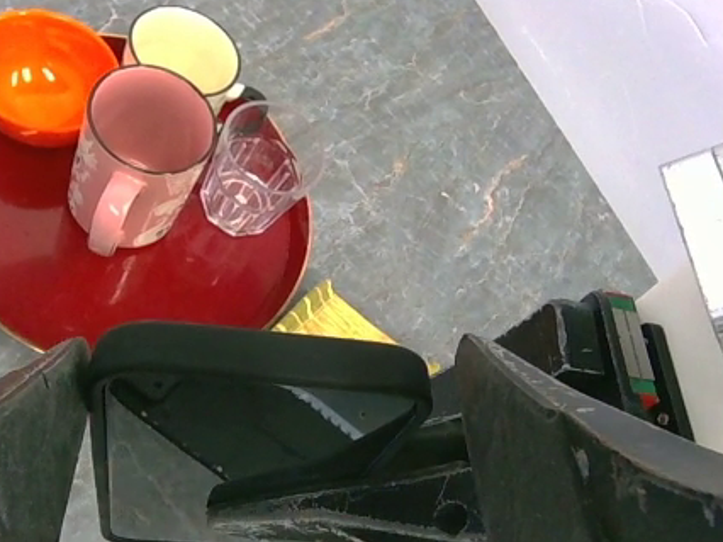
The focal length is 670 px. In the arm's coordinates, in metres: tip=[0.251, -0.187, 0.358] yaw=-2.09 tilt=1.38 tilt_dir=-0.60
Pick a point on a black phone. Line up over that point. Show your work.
Black phone: at (224, 432)
Where the gripper would land: (275, 355)
Offset right in the image ≈ -0.004 m
Offset up in the image ≈ -0.011 m
Image right, in the arm's axes = (cos(yaw), sin(yaw)) = (cos(-2.09), sin(-2.09)) = (-0.496, -0.868)
Image up, in the arm's axes = (-sin(yaw), cos(yaw)) = (0.868, -0.496)
Move = offset right · image right + offset up · image up = -0.004 · (-0.496, -0.868) + (-0.011) · (0.868, -0.496) = (-0.008, 0.009) m
Target = tip + move = (0.251, -0.187) + (-0.008, 0.009) = (0.243, -0.178) m
Distance to move = √((-0.008)² + 0.009²) = 0.012 m
Lined up to begin with (within 0.02 m)? 0.012 < 0.02, so yes
